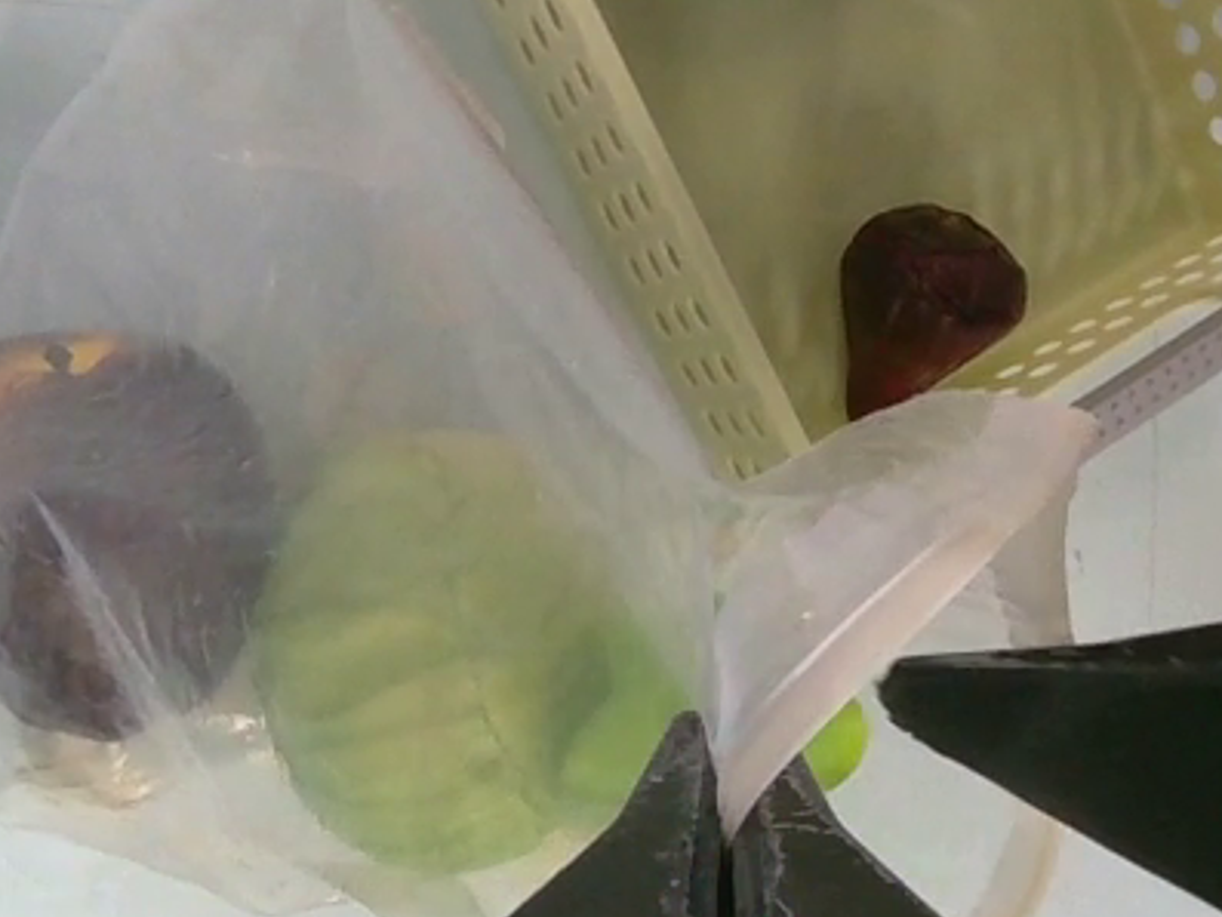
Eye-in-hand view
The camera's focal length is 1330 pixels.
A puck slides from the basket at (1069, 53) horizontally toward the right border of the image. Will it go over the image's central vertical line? no
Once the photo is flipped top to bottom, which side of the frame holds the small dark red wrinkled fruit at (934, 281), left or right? right
